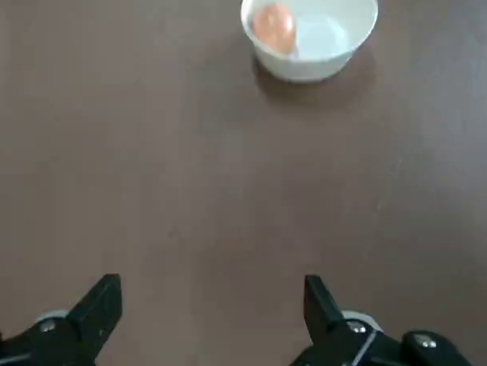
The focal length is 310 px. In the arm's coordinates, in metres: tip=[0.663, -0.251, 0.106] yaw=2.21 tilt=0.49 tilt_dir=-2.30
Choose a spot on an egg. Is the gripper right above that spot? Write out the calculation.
Egg: at (274, 27)
Going straight down, the gripper lands at: (236, 284)
Gap right in the image ≈ 0.040 m
Gap up in the image ≈ 0.233 m
Image right, in the arm's axes = (cos(yaw), sin(yaw)) = (cos(2.21), sin(2.21)) = (-0.597, 0.803)
Image up, in the arm's axes = (-sin(yaw), cos(yaw)) = (-0.803, -0.597)
Move = gap right × image right + gap up × image up = 0.040 × (-0.597, 0.803) + 0.233 × (-0.803, -0.597) = (-0.211, -0.107) m
Target = tip + move = (0.663, -0.251) + (-0.211, -0.107) = (0.452, -0.358) m
Length of the move = √((-0.211)² + (-0.107)²) = 0.237 m
Lined up (within 0.02 m)? 0.237 ≥ 0.02, so no
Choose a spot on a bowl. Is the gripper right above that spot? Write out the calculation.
Bowl: at (319, 38)
Going straight down, the gripper lands at: (236, 284)
Gap right in the image ≈ 0.088 m
Gap up in the image ≈ 0.244 m
Image right, in the arm's axes = (cos(yaw), sin(yaw)) = (cos(2.21), sin(2.21)) = (-0.597, 0.803)
Image up, in the arm's axes = (-sin(yaw), cos(yaw)) = (-0.803, -0.597)
Move = gap right × image right + gap up × image up = 0.088 × (-0.597, 0.803) + 0.244 × (-0.803, -0.597) = (-0.248, -0.075) m
Target = tip + move = (0.663, -0.251) + (-0.248, -0.075) = (0.415, -0.326) m
Length of the move = √((-0.248)² + (-0.075)²) = 0.259 m
Lined up (within 0.02 m)? 0.259 ≥ 0.02, so no
